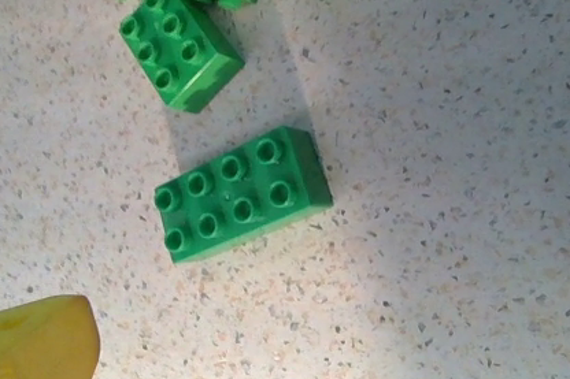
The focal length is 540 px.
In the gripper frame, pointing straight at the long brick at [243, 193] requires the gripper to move down.
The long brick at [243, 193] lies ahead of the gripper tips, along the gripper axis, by 96 millimeters.
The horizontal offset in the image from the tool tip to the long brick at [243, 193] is 38 millimeters to the left.
